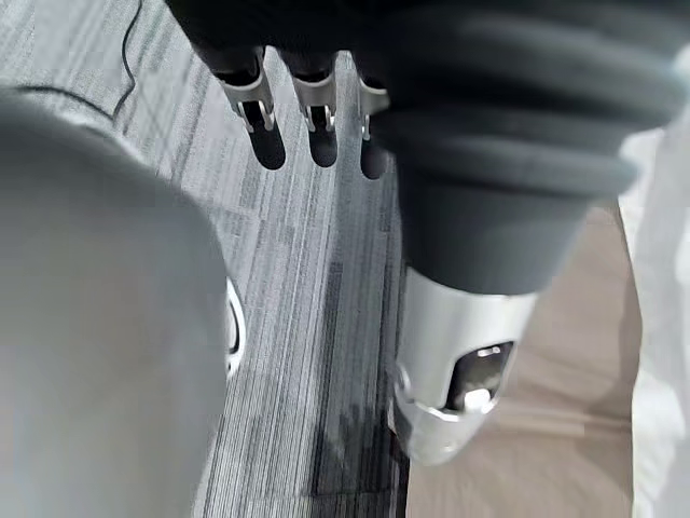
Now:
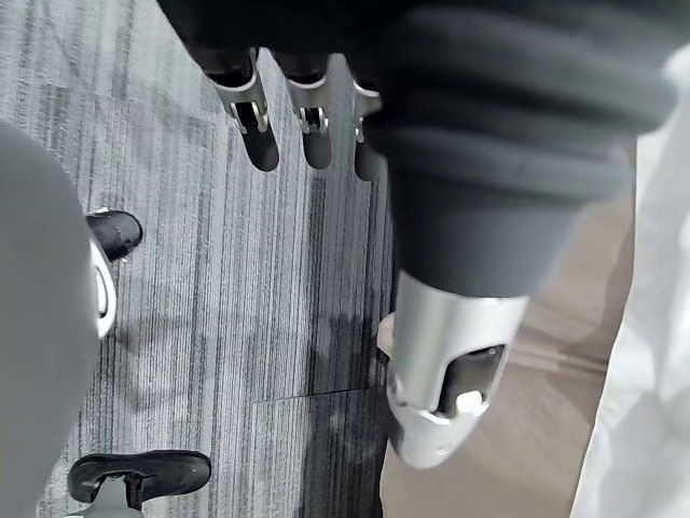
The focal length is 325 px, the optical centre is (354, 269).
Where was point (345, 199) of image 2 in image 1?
[361, 280]
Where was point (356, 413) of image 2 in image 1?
out of view
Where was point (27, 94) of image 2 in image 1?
hidden
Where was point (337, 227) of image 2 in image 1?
[353, 306]
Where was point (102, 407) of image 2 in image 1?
hidden
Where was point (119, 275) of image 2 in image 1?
hidden
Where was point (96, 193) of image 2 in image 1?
hidden
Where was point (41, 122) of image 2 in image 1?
hidden
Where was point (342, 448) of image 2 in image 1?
out of view
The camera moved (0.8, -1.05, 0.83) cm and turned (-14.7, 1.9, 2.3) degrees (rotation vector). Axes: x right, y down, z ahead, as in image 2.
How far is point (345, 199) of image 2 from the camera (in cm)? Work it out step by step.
Match in image 1: (361, 280)
Lens distortion: small
Without the rotation = (361, 280) rotated by (14.7, -1.9, -2.3) degrees = (349, 195)
Shift in x = 349 - 345 = 4 px, too small to triangulate
Depth by eye ~ 70.0 cm
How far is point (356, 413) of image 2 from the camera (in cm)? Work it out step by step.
Match in image 1: out of view, so can't triangulate
Depth by eye ~ 76.2 cm
